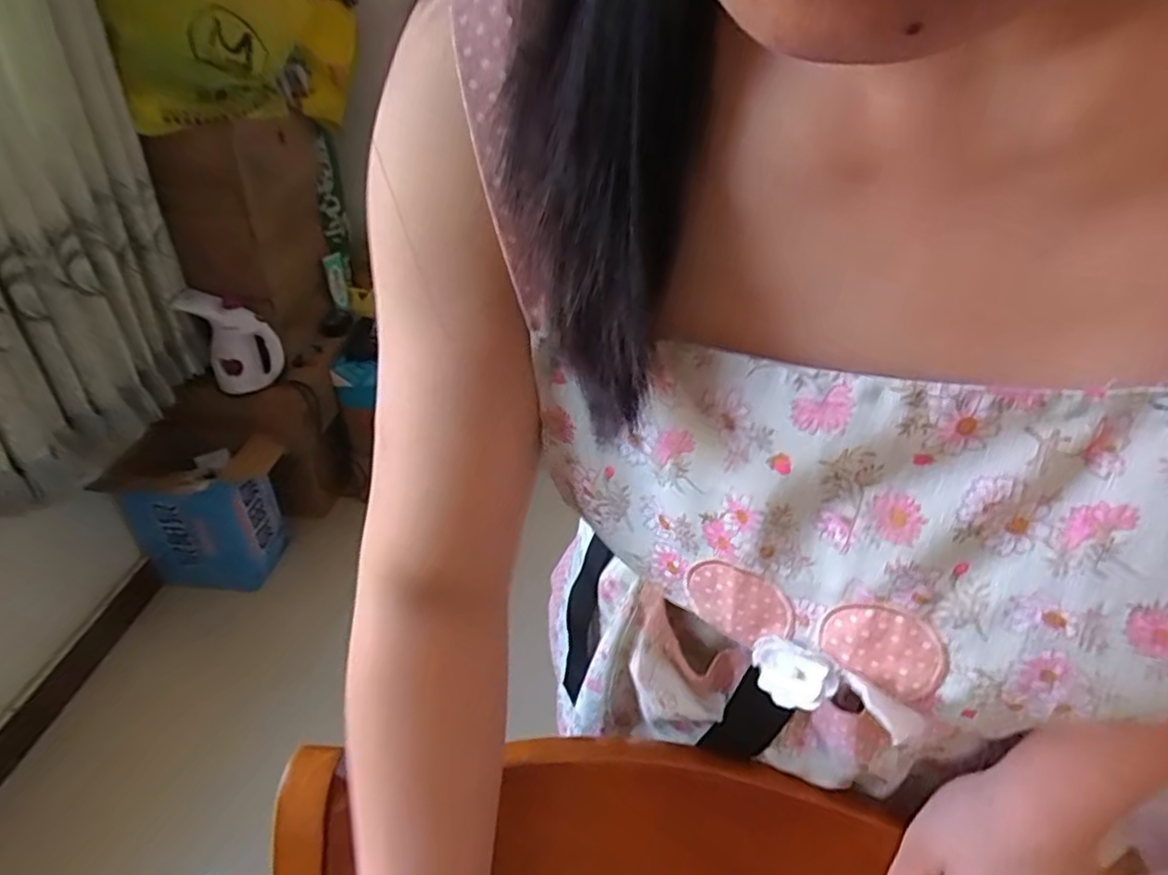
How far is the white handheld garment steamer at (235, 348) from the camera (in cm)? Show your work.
Edges: (188, 287), (251, 393)
True size ≈ 27.0 cm
Apparent size = sqrt((251 - 188)^2 + (393 - 287)^2) = 123 px
Focal length ≈ 630 px
Distance from the camera = focal length * true size / apparent size = 630 * 27.0 / 123 = 138.3 cm
